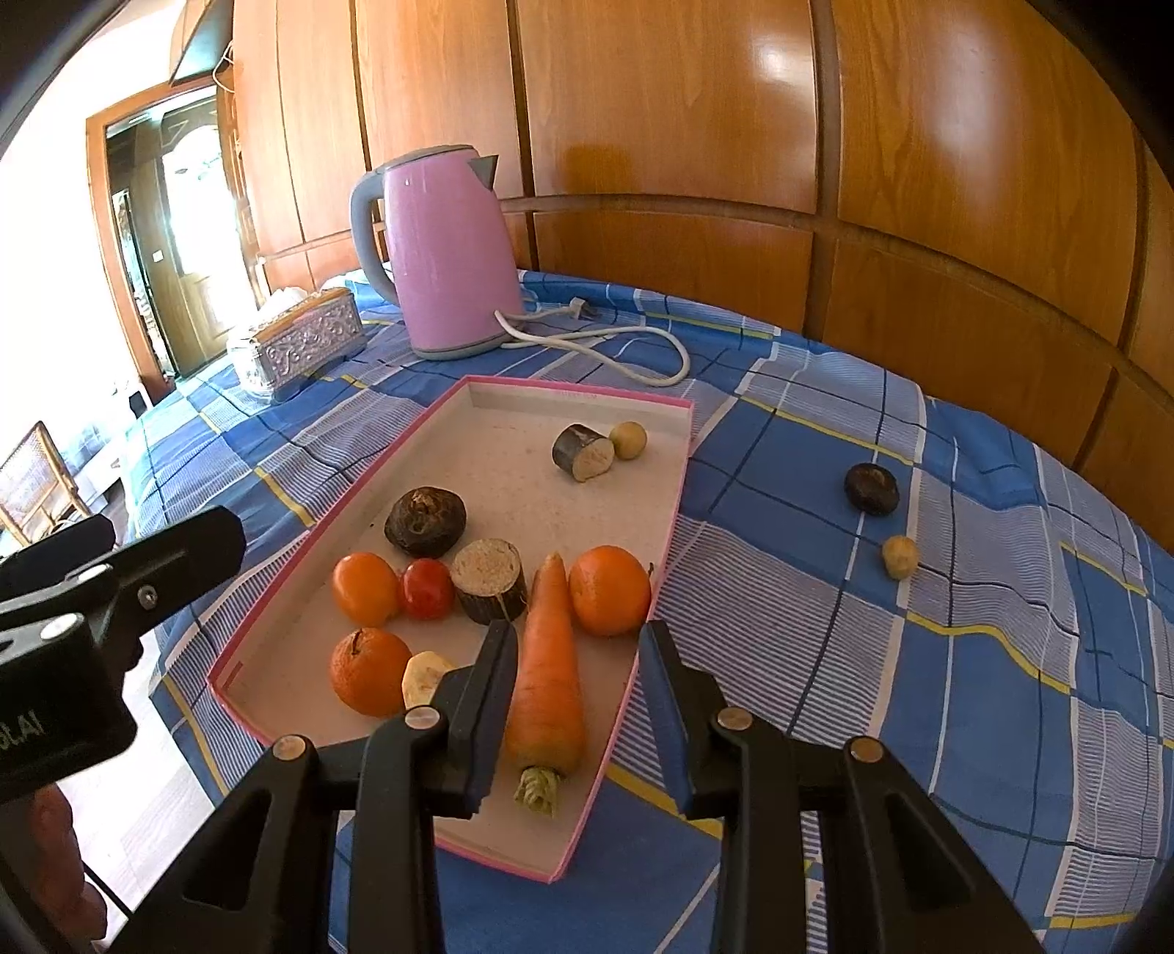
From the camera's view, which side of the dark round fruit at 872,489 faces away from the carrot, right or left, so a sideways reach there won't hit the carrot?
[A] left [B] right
[B] right
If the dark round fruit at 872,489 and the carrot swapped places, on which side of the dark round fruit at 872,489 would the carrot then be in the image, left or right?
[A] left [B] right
[B] right
